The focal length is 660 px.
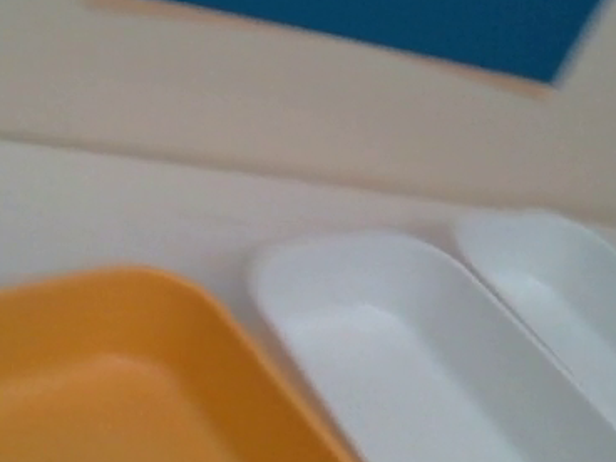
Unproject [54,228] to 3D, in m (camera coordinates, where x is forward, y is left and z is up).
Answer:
(0.442, 0.172, 0.002)

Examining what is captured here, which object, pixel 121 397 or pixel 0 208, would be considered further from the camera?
pixel 0 208

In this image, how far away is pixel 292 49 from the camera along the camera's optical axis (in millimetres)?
526

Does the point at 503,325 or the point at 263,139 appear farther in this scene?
the point at 263,139

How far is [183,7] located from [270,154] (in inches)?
5.76

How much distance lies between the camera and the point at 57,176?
48.8cm

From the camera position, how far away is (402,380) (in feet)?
1.40

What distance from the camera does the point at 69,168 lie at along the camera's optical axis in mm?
501

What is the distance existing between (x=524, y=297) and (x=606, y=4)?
0.834ft

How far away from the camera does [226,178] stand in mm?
560

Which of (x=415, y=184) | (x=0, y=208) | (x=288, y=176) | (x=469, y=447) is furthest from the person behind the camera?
(x=415, y=184)

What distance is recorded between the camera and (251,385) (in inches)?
12.59

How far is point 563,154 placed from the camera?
2.200 feet

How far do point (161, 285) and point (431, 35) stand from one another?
12.98 inches

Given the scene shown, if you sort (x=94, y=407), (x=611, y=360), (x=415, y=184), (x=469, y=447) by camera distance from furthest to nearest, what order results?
(x=415, y=184) → (x=611, y=360) → (x=469, y=447) → (x=94, y=407)

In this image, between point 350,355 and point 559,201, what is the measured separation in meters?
0.39

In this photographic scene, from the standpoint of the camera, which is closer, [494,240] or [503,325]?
[503,325]

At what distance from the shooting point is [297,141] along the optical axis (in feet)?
1.90

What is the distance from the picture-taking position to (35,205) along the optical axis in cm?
45.4

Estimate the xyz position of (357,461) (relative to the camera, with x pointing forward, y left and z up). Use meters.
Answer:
(0.290, -0.022, -0.104)

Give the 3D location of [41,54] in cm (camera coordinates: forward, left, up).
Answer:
(47.7, 19.1, 12.6)

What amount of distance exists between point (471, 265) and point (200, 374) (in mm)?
262
